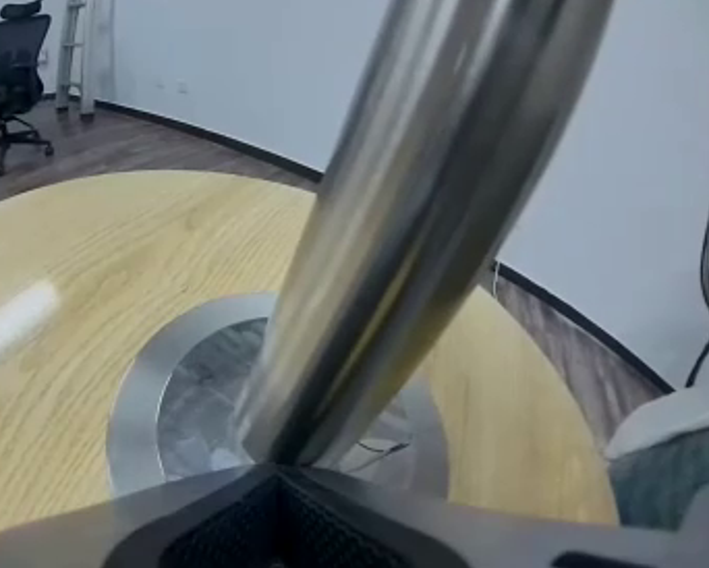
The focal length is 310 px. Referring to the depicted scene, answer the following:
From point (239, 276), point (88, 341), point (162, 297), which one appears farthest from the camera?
point (239, 276)

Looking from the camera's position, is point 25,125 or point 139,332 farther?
point 25,125

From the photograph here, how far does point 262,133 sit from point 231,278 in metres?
2.314

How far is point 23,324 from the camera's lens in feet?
0.422

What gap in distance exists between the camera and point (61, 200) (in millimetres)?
218

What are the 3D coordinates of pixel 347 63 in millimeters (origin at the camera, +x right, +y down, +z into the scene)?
(15, -1375, 1780)

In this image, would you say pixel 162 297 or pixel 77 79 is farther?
pixel 77 79

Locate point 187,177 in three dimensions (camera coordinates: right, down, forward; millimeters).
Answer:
(-180, -124, 308)

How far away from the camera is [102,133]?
1922 mm

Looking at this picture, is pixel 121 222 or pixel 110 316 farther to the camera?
pixel 121 222

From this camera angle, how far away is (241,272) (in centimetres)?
23.5

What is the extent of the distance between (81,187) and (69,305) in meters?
0.171

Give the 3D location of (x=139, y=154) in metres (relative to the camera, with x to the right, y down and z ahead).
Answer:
(-1.473, -0.976, 1.816)

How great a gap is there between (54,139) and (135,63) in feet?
3.278

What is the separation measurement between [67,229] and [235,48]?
2389 mm

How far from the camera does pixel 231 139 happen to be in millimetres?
2252

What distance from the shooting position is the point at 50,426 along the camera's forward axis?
102 millimetres

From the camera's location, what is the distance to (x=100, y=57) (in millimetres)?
2000

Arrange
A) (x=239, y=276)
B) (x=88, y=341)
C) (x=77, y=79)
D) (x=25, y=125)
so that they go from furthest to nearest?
(x=77, y=79) > (x=25, y=125) > (x=239, y=276) > (x=88, y=341)

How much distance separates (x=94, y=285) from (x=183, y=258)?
2.85 inches

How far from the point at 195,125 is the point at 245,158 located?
1.899 ft

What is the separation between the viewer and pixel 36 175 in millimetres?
1270

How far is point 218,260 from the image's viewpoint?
0.236 meters
